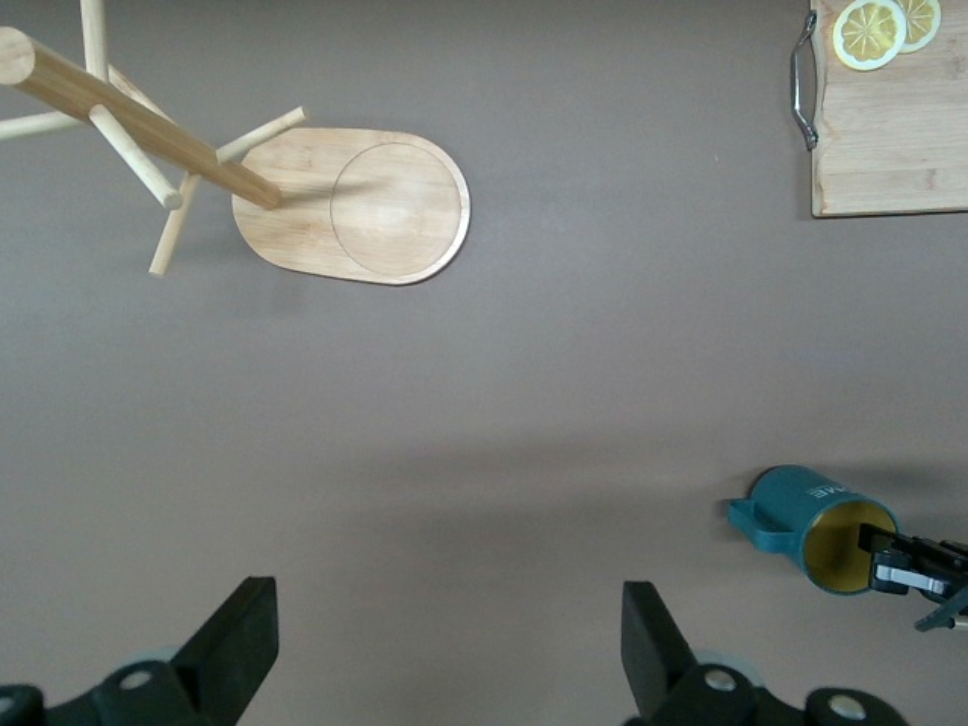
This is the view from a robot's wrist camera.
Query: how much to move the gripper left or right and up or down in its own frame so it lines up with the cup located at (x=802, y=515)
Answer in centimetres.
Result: Go 25.9 cm to the right and 7.9 cm down.
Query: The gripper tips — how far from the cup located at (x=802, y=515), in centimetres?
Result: About 39.8 cm from the cup located at (x=802, y=515).
